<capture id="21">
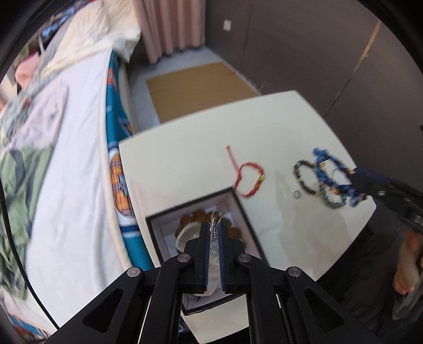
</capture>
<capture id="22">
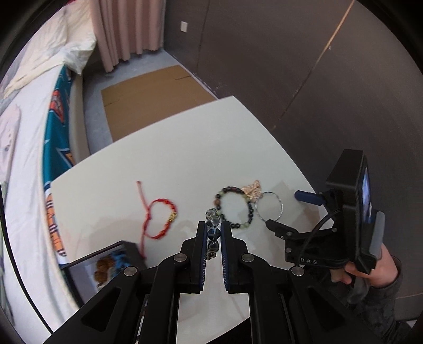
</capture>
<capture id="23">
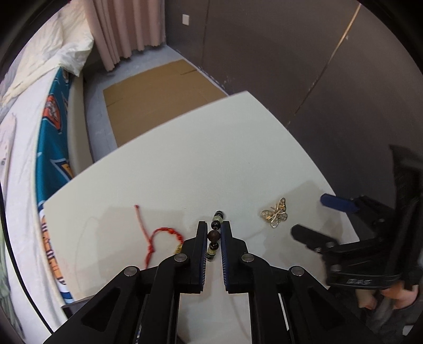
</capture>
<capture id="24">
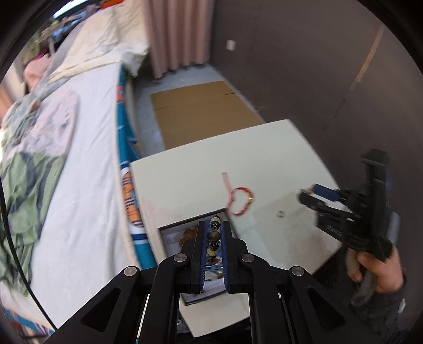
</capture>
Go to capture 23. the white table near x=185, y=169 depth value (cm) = 21.4
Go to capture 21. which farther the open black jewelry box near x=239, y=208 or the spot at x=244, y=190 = spot at x=244, y=190
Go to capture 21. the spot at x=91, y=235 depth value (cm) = 19.3
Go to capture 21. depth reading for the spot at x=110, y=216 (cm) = 21.1
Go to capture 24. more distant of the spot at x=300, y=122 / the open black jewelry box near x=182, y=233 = spot at x=300, y=122
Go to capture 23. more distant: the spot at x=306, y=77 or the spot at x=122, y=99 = spot at x=122, y=99
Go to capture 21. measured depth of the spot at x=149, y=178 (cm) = 24.1
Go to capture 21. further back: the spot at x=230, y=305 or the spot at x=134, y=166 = spot at x=134, y=166
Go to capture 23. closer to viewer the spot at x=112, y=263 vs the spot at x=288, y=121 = spot at x=112, y=263
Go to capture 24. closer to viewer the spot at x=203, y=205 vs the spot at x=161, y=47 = spot at x=203, y=205
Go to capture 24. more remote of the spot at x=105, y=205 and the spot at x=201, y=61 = spot at x=201, y=61
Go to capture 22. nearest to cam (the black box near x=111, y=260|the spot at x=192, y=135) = black box near x=111, y=260
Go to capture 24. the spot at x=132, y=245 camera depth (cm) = 24.6
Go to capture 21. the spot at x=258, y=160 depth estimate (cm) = 26.2
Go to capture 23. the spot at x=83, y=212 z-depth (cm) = 17.6
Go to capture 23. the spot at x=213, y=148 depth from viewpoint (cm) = 22.9
